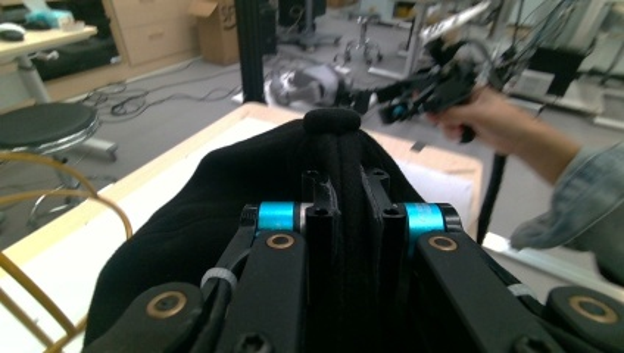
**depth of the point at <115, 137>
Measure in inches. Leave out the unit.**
74.0

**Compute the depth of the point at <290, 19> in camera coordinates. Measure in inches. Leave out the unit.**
142.6

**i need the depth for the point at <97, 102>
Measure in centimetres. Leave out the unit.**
225.8

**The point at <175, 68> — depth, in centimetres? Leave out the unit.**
288.7

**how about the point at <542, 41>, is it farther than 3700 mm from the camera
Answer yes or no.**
no

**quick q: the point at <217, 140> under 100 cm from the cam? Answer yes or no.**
yes

